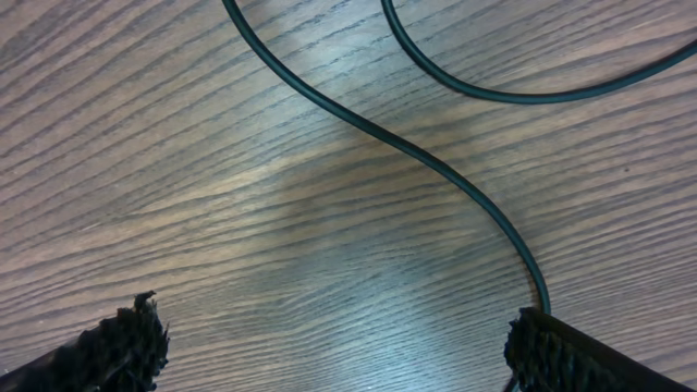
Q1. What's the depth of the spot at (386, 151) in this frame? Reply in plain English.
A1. The spot at (386, 151) sits 0.172 m from the camera.

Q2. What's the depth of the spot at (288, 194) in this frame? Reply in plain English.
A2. The spot at (288, 194) sits 0.181 m from the camera.

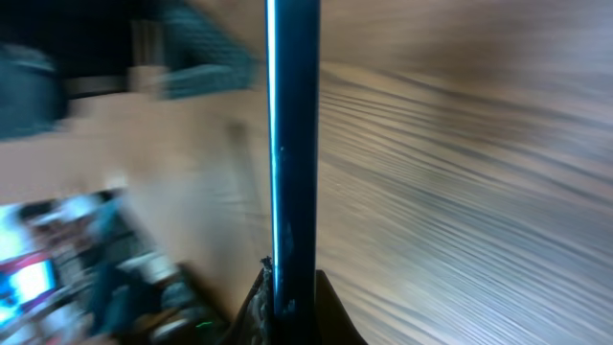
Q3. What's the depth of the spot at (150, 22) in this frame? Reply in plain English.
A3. The spot at (150, 22) sits 0.175 m from the camera.

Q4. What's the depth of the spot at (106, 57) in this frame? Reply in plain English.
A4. The spot at (106, 57) sits 0.166 m from the camera.

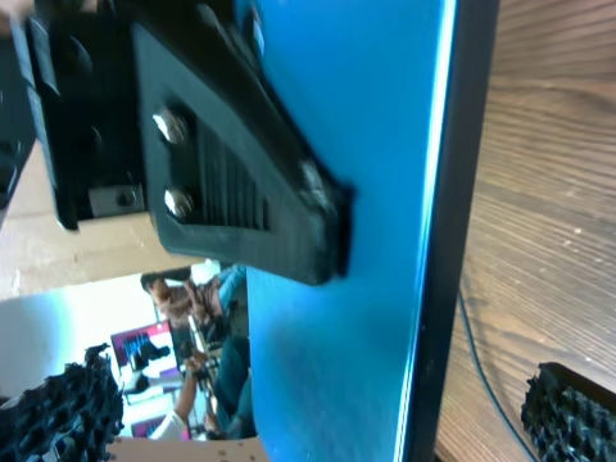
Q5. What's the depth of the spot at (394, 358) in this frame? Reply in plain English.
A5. The spot at (394, 358) sits 0.075 m from the camera.

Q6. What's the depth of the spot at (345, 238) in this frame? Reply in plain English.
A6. The spot at (345, 238) sits 0.082 m from the camera.

